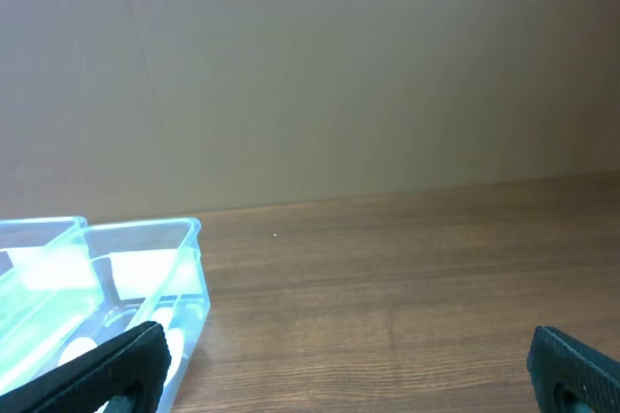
Which way is the container at pixel (128, 263), left or right of the gripper jaws?

left

Camera distance of the container at pixel (128, 263), in metres? Just the number.

0.389

